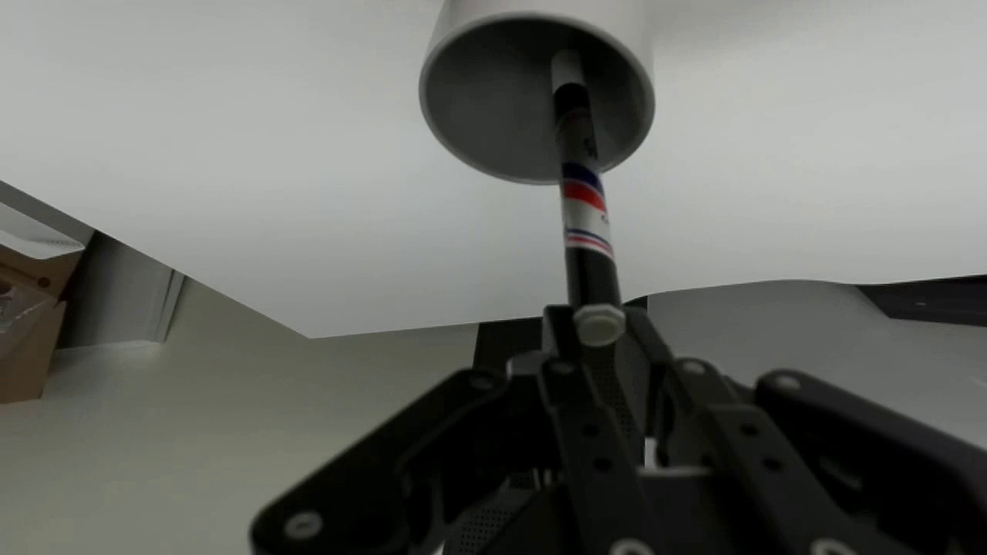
the slim black-and-white marker - width (inches): 0.5
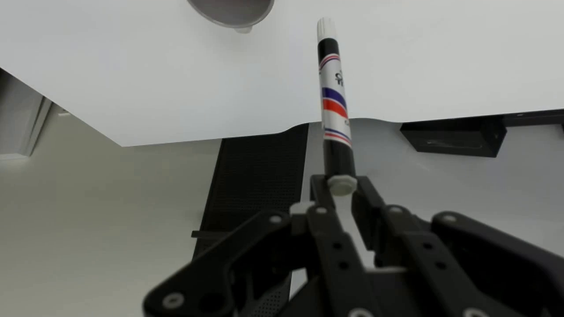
the marker - width (inches): 0.6
